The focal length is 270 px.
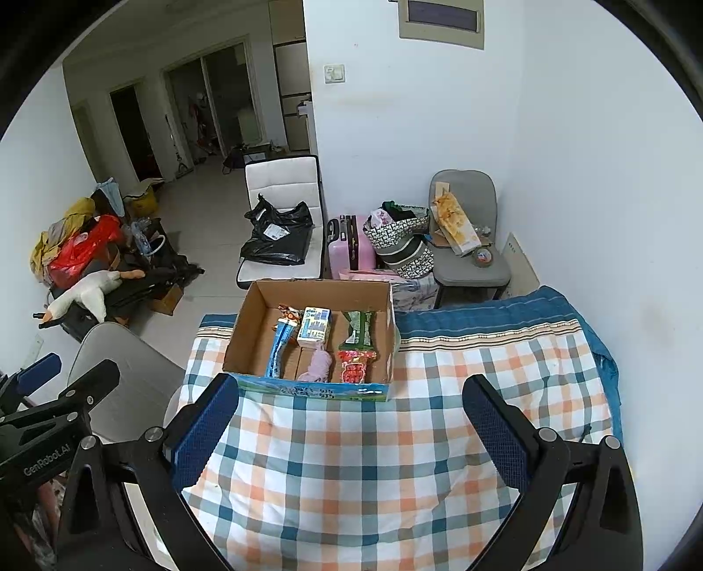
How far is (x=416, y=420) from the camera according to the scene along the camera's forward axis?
492 mm

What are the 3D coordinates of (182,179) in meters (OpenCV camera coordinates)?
(-2.519, -1.807, 3.357)

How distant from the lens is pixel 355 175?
1.24 m

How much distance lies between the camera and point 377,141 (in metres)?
1.10

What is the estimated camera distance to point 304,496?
395 mm

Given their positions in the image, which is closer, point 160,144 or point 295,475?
point 295,475

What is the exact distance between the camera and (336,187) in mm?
1300

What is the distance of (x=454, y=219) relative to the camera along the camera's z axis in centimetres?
120.0

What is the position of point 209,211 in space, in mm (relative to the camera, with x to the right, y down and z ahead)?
(-1455, -910, 2549)

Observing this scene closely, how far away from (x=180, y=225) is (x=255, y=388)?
8.657 feet

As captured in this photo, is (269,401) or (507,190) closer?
(269,401)

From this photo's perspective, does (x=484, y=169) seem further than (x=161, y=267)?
No

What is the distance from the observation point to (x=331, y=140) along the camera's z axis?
1.10 m

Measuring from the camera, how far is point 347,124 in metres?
1.04

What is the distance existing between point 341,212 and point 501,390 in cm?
118.0

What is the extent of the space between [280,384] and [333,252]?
87.9 centimetres

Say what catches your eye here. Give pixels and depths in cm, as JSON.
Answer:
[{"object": "cardboard box", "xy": [246, 325], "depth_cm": 59.1}, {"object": "white-blue carton", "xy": [313, 327], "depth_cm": 60.7}, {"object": "checked cloth", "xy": [351, 465], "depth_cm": 43.6}, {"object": "red packet", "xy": [354, 366], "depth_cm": 54.7}, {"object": "blue pack", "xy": [279, 347], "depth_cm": 56.1}, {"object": "green packet", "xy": [358, 329], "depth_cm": 58.9}]

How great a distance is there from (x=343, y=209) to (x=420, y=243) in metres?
0.45
